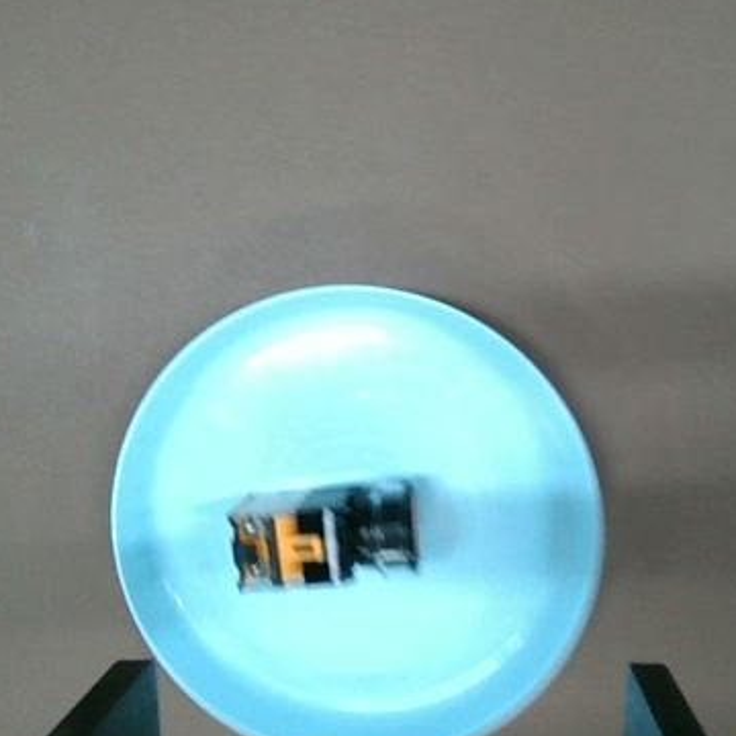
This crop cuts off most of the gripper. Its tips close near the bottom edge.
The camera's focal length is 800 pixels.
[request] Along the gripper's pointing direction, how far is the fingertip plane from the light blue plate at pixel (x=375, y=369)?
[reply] Approx. 0.142 m.
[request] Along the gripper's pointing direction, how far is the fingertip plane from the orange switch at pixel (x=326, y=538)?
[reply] Approx. 0.117 m.
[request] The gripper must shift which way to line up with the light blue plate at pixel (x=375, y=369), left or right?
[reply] Left.
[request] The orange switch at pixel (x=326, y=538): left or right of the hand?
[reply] Left.
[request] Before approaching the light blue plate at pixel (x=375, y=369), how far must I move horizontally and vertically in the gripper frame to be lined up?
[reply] 0.015 m left, 0.064 m up.
